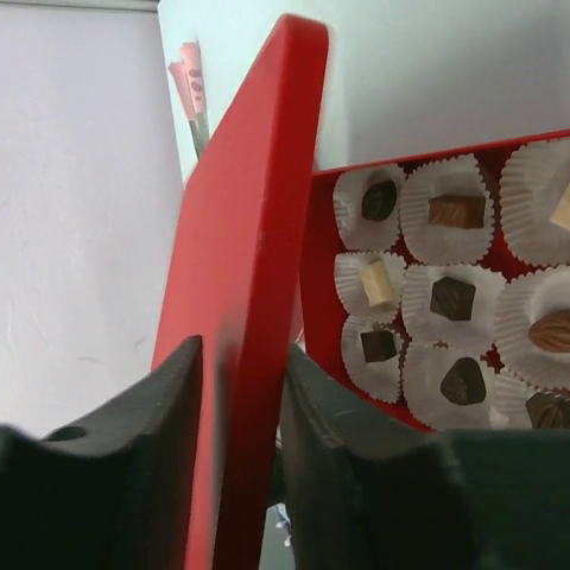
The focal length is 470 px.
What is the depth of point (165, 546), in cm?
8.5
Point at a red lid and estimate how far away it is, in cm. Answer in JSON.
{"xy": [233, 272], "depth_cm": 13.2}
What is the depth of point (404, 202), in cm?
34.0
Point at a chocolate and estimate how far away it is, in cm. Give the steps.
Pixel: (568, 329)
Edge pixels: (564, 310), (564, 352)
Span in the image = 352 - 310 = 42 px
Actual span ≈ 2.4 cm
Depth = focal length × actual span / span in the image = 470 × 2.4 / 42 = 26.9 cm
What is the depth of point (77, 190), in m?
0.806
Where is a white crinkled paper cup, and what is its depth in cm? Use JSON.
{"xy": [455, 177], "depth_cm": 30.2}
